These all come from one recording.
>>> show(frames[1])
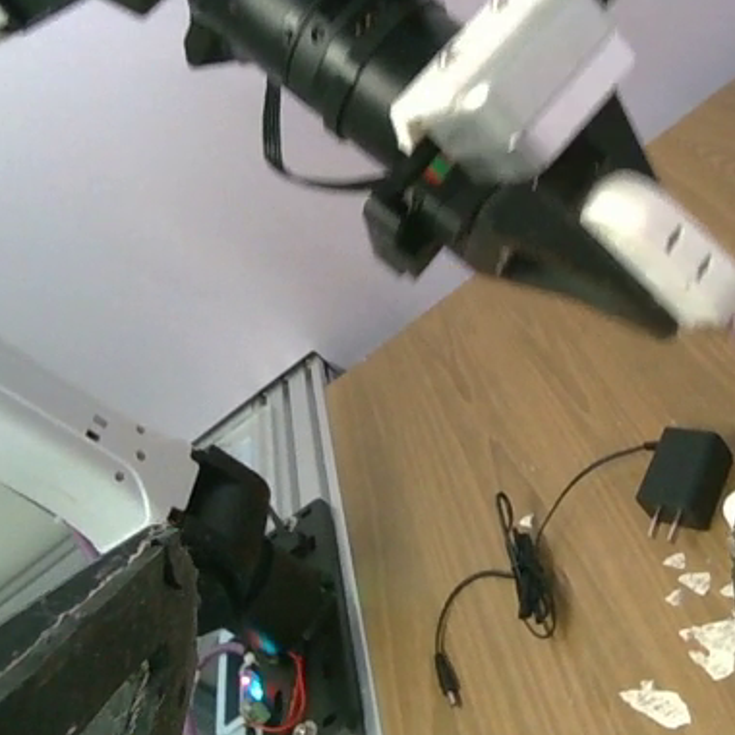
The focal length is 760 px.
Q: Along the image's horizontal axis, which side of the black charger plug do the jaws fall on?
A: Left.
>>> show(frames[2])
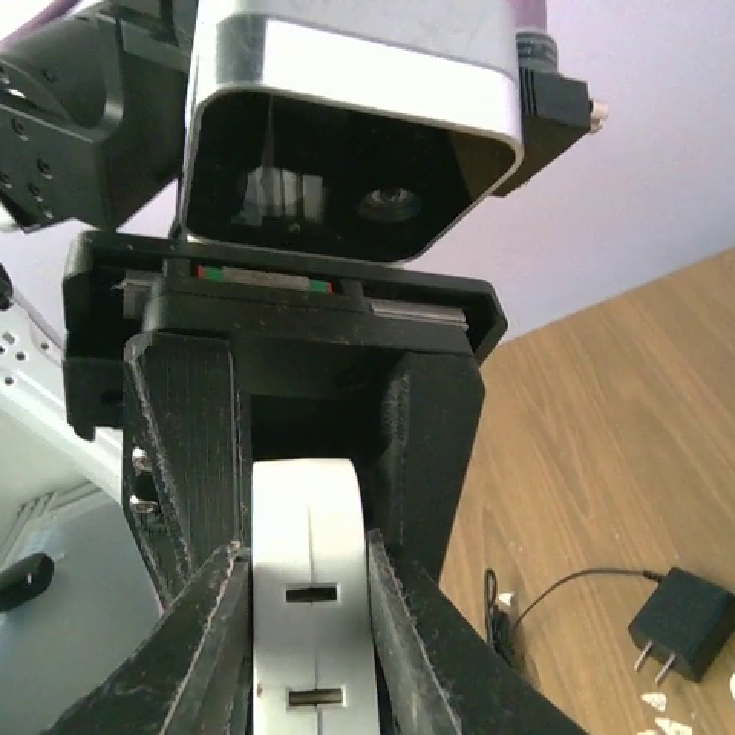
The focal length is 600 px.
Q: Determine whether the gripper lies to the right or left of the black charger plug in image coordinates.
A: Left.
